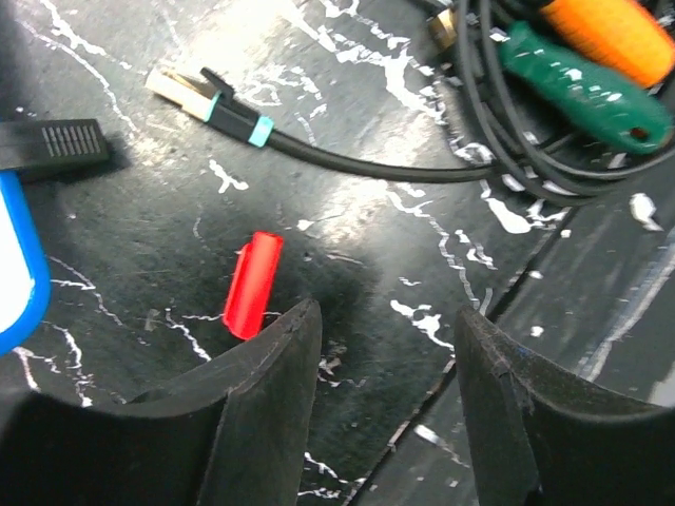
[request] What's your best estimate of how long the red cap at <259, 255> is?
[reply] 4.1 cm
